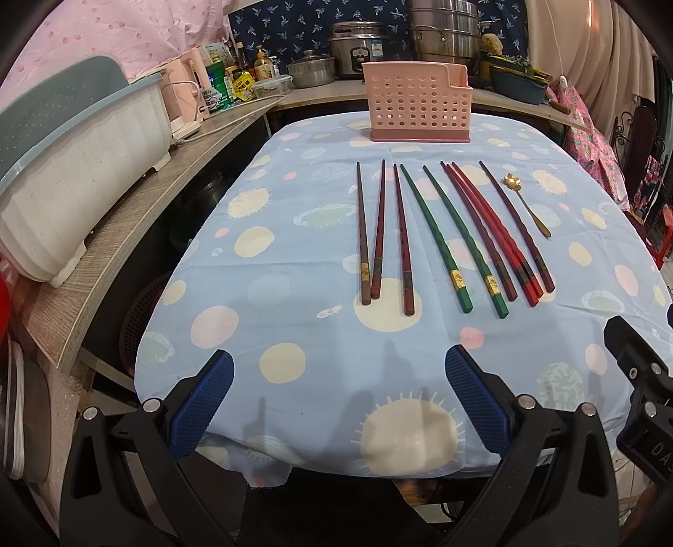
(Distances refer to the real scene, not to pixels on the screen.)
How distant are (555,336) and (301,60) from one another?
106.3 centimetres

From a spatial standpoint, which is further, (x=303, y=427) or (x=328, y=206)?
(x=328, y=206)

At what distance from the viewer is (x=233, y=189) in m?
0.38

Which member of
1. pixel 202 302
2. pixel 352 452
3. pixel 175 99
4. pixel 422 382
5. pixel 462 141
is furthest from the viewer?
pixel 175 99

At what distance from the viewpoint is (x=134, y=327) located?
1.568 ft

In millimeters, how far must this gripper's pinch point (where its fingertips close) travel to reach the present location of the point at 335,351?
55

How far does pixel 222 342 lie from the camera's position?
197 millimetres

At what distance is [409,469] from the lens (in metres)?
0.12

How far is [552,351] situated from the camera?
143 mm

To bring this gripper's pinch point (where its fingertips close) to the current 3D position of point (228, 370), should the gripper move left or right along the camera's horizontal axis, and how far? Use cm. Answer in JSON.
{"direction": "left", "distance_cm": 4.9}

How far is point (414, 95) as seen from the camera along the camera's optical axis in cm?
33.5

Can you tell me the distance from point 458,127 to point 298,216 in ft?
1.08

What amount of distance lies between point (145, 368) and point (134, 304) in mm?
458

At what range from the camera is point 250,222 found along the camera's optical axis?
0.995 feet

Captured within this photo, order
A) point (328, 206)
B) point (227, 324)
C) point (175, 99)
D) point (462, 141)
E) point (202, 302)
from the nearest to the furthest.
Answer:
point (227, 324) < point (202, 302) < point (328, 206) < point (462, 141) < point (175, 99)

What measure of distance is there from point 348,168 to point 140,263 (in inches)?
23.28

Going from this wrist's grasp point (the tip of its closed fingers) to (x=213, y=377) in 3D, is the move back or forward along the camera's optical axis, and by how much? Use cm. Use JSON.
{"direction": "back", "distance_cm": 4.1}

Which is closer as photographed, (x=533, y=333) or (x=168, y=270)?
(x=533, y=333)

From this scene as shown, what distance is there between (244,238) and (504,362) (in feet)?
0.93

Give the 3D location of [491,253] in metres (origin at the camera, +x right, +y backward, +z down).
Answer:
(0.145, -0.212, -0.019)

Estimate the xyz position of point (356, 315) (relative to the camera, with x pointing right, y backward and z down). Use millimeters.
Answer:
(15, -199, 33)

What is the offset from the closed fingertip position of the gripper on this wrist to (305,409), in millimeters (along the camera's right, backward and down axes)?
(-21, -24, 56)

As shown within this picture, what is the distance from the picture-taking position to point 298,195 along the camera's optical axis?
323 millimetres

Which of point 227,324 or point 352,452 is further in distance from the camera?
point 227,324

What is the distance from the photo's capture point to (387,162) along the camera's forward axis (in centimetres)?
35.0

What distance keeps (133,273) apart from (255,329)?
568mm

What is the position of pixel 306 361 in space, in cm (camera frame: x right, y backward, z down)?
(-2.2, -17.8, 6.4)
